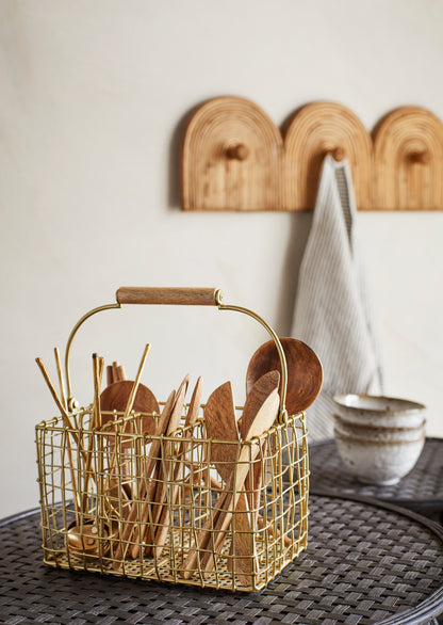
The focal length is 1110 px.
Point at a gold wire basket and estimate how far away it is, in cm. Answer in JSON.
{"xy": [173, 487], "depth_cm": 110.4}
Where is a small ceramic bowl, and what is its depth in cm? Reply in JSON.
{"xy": [379, 411], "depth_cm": 152.7}
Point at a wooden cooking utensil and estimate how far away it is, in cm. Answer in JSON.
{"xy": [226, 467], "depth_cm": 108.2}
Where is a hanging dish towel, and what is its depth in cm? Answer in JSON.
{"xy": [337, 301], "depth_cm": 206.8}
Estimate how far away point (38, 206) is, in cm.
171.7
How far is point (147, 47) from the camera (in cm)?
184.0
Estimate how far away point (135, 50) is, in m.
1.825
